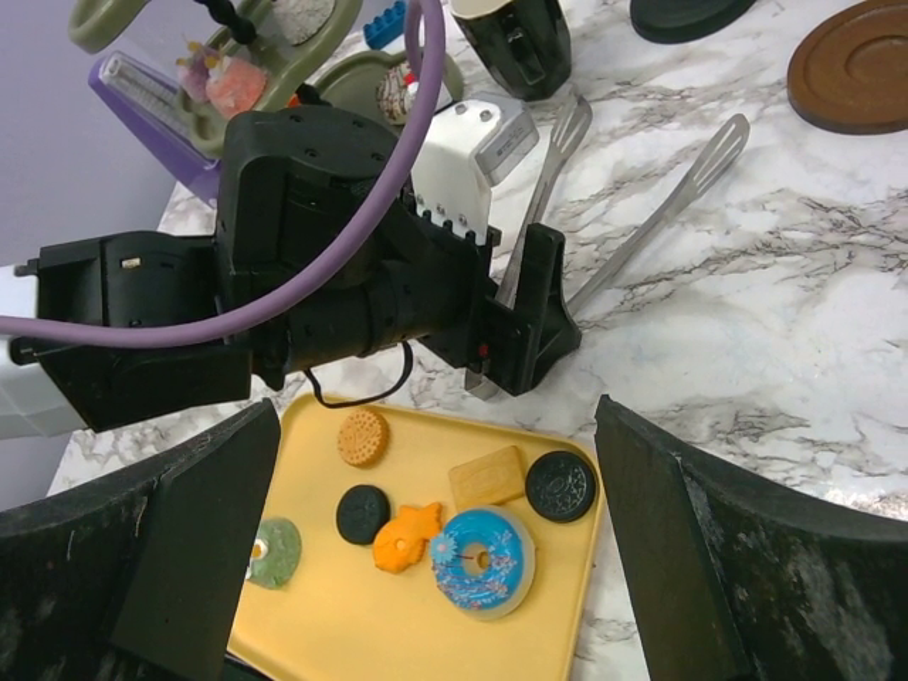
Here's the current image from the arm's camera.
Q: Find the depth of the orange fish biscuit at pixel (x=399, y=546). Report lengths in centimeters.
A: 40.1 centimeters.
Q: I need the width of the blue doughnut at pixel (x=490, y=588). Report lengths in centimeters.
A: 6.5 centimeters.
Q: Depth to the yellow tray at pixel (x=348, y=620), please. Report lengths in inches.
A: 16.3 inches.
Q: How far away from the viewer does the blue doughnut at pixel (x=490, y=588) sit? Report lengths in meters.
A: 0.340 meters.
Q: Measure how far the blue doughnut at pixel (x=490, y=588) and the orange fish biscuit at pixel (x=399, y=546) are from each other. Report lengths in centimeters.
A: 8.7 centimeters.
